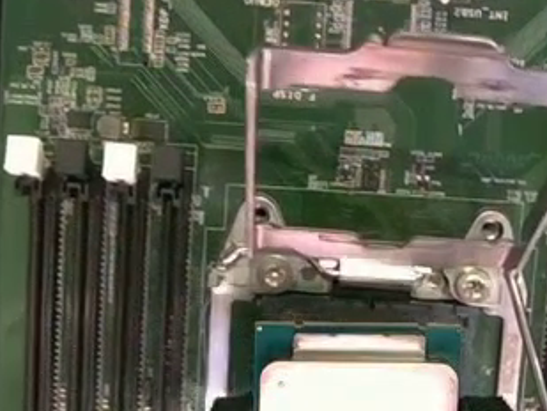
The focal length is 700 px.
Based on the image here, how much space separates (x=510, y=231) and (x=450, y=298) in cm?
2.2

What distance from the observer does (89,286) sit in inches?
6.76

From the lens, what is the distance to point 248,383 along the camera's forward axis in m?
0.172

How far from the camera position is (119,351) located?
17.4 centimetres

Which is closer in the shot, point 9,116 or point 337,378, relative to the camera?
point 337,378

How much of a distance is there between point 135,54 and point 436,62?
0.071 metres

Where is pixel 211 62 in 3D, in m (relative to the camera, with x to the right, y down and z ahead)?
(-0.015, -0.034, 0.165)

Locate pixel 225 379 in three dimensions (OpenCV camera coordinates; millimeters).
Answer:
(-11, 42, 174)

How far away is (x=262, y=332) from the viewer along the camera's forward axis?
5.97 inches

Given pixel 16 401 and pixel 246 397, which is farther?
pixel 16 401

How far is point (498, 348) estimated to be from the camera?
171mm

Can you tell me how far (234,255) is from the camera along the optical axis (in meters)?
0.169

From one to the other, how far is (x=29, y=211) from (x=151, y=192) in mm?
30

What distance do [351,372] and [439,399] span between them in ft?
0.063

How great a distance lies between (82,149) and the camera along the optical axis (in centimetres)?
15.2

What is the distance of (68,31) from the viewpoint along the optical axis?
166 mm

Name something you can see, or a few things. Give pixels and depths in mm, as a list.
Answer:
- open socket (362, 310): 157 mm
